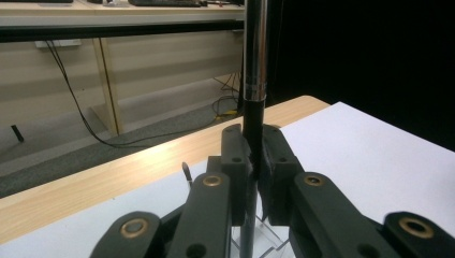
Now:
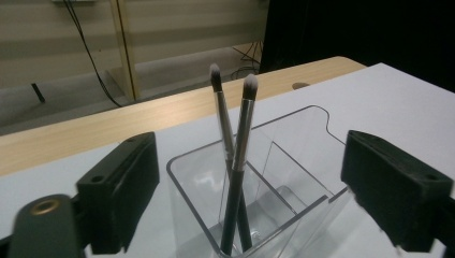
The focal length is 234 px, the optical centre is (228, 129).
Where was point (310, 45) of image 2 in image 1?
[284, 77]
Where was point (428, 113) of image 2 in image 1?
[378, 148]
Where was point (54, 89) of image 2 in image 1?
[34, 127]
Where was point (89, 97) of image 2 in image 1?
[71, 133]
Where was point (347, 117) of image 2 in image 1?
[310, 158]
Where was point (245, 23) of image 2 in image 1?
[223, 57]
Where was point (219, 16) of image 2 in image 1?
[198, 52]
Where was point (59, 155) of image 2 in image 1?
[58, 212]
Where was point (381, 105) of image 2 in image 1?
[339, 144]
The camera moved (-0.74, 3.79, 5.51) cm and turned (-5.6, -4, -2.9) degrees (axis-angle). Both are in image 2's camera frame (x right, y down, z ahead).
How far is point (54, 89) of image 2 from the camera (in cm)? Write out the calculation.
Match in image 1: (34, 127)
Lens distortion: small
Without the rotation = (34, 127) rotated by (5.6, 4, 2.9) degrees = (60, 96)
Disparity in y = 96 − 89 = 7 px, too small to triangulate
Estimated depth ≈ 146.9 cm
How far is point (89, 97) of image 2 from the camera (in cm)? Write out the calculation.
Match in image 1: (71, 133)
Lens distortion: small
Without the rotation = (71, 133) rotated by (5.6, 4, 2.9) degrees = (94, 103)
Disparity in y = 103 − 97 = 6 px, too small to triangulate
Estimated depth ≈ 145.7 cm
